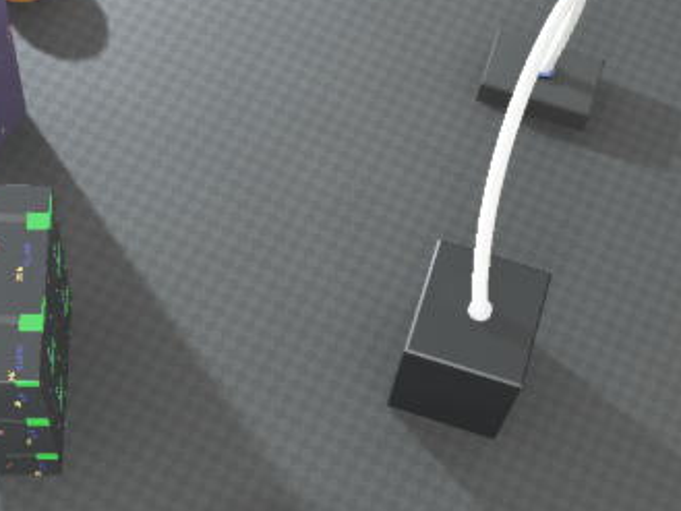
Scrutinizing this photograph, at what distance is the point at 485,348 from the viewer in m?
1.20

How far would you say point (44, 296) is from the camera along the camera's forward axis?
1099 millimetres

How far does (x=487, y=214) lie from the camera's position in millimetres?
1191

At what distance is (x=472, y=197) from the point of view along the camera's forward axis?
1.40 meters

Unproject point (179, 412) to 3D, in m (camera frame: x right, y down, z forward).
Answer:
(-0.134, 0.131, 1.291)

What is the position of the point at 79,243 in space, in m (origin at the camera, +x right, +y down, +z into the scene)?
(-0.227, -0.011, 1.350)

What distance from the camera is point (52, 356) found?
1.17m

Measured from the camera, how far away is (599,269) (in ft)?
4.53

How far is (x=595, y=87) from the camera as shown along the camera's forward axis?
142.6 cm

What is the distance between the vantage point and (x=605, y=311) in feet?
4.47

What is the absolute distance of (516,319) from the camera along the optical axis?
3.990 ft
